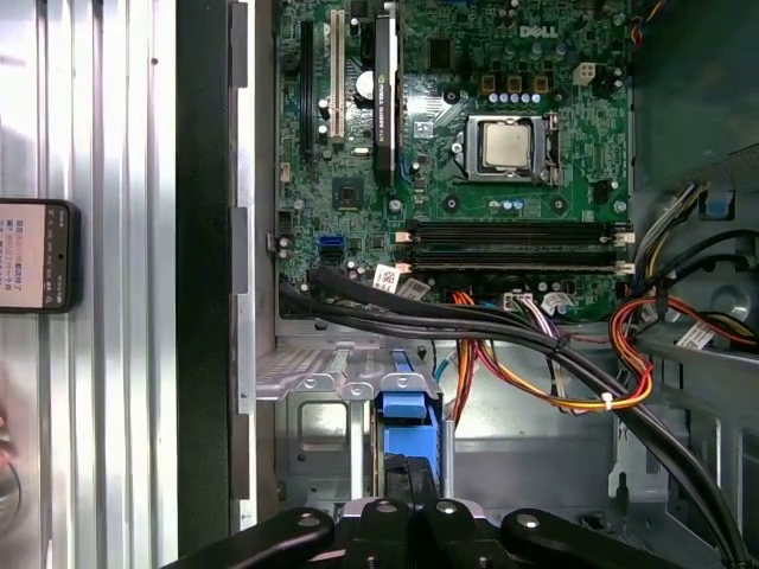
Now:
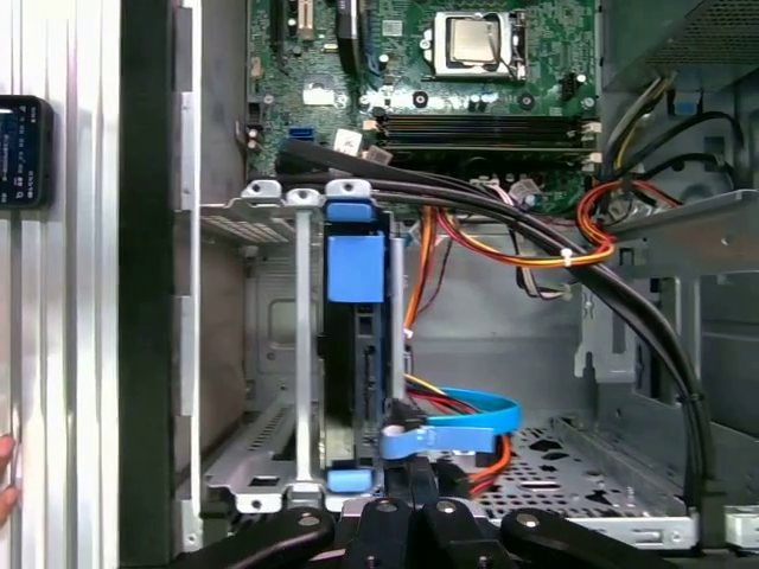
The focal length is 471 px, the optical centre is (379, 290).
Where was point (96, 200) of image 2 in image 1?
[124, 300]
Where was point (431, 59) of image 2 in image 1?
[462, 163]
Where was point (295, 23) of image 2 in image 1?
[326, 130]
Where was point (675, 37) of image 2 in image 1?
[715, 166]
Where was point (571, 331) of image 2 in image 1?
[599, 430]
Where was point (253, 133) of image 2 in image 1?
[284, 242]
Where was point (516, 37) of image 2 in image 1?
[549, 141]
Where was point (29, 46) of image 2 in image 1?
[56, 145]
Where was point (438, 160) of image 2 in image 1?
[471, 271]
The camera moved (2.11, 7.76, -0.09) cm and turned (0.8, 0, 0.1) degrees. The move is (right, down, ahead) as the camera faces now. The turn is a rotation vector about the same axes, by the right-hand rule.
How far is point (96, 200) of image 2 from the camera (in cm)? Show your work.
Same point in image 1: (124, 300)
Lens distortion: small
Without the rotation = (124, 300) rotated by (-0.8, 0, -0.1) degrees = (124, 307)
Disparity in y = 307 - 200 = 107 px
Pixels from centre = 307 - 290 = 17 px
Depth = (focal length * move down - pixels from centre * move ahead) / disparity = (471 * 7.76 - 17 * (-0.09)) / 107 = (3654.96 - (-1.53)) / 107 = 3656.49 / 107 = 34.2 cm
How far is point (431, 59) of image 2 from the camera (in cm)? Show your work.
Same point in image 1: (462, 163)
Lens distortion: small
Without the rotation = (462, 163) rotated by (-0.8, 0, -0.1) degrees = (461, 170)
Disparity in y = 170 - 59 = 111 px
Pixels from centre = 170 - 290 = -120 px
Depth = (focal length * move down - pixels from centre * move ahead) / disparity = (471 * 7.76 - (-120) * (-0.09)) / 111 = (3654.96 - 10.8) / 111 = 3644.16 / 111 = 32.8 cm
